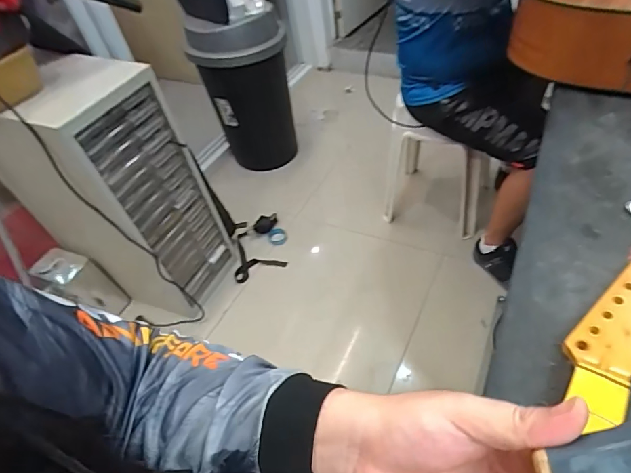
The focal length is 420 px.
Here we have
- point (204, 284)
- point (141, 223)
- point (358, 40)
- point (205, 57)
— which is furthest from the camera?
point (358, 40)

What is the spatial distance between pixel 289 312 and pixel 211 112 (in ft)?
3.115

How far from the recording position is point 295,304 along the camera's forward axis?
151.2 centimetres

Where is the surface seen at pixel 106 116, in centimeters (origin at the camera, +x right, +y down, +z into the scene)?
(-49.8, -28.4, 112.7)

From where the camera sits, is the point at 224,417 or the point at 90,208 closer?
the point at 224,417

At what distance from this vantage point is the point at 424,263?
1.479 metres

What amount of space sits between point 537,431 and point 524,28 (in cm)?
76.2

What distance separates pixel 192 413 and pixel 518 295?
0.343 metres

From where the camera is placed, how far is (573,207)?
1.622ft

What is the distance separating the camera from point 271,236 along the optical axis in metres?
1.656

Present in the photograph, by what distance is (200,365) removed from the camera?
355 mm

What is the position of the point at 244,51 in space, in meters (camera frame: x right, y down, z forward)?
(-0.246, -0.664, 1.646)

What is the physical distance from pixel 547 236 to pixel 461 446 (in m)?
0.332

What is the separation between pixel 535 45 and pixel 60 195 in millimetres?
1101

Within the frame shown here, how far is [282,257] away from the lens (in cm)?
157.6

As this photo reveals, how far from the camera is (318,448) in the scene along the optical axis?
0.881ft

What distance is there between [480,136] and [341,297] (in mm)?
730

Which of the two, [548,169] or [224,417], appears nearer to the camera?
[224,417]

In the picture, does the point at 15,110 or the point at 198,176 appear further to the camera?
the point at 198,176

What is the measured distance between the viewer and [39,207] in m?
1.229

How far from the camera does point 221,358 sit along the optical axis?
366mm

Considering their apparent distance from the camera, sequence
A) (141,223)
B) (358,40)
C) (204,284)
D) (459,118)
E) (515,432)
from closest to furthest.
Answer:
(515,432)
(459,118)
(141,223)
(204,284)
(358,40)

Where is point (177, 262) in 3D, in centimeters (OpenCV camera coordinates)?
(-40.6, 8.7, 131.3)
